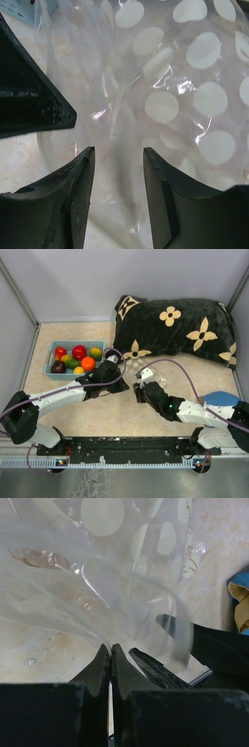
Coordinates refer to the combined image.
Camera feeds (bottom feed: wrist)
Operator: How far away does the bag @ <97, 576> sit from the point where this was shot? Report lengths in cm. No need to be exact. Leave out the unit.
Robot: 23
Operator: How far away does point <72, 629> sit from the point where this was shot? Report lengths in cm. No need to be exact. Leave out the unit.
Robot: 23
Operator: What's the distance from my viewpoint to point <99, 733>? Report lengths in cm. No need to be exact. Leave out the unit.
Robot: 6
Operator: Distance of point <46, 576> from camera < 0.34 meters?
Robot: yes
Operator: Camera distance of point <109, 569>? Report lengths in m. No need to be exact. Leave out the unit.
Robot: 0.23
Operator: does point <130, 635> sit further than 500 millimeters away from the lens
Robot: no
